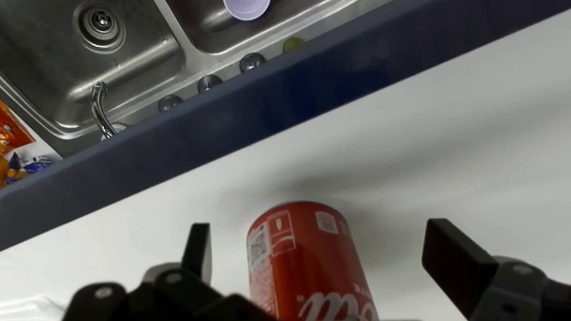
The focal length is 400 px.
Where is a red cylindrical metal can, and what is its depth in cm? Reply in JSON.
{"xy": [308, 283], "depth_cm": 15.3}
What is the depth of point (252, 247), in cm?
18.7
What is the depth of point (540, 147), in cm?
18.7
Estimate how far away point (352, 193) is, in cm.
20.0
